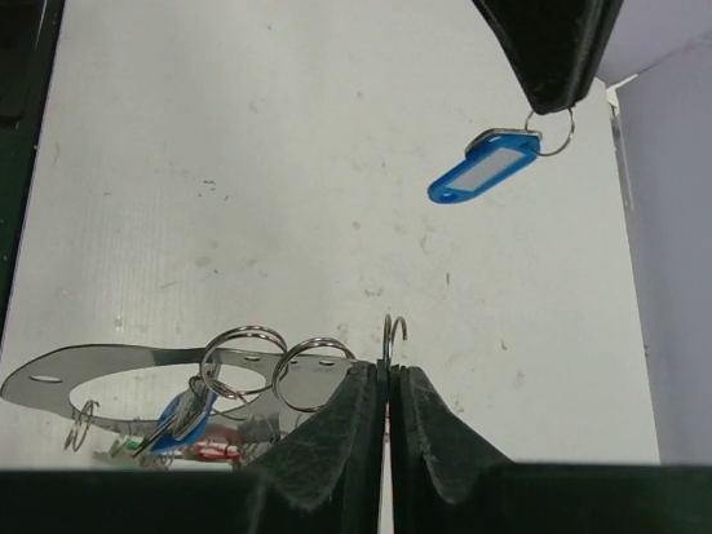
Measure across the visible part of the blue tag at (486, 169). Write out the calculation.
Real size ~ 1.7 cm
Edge pixels: (471, 144), (496, 184)
Size in pixels = sqrt((496 - 471)**2 + (184 - 144)**2) = 47 px
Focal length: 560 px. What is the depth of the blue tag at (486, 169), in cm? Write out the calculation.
Depth = focal length * real size / size in pixels = 560 * 1.7 / 47 = 20.3 cm
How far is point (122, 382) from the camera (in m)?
0.34
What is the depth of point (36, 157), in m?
0.34
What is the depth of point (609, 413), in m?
0.66
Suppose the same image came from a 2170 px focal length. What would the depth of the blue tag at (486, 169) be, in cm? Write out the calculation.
Depth = focal length * real size / size in pixels = 2170 * 1.7 / 47 = 78.5 cm
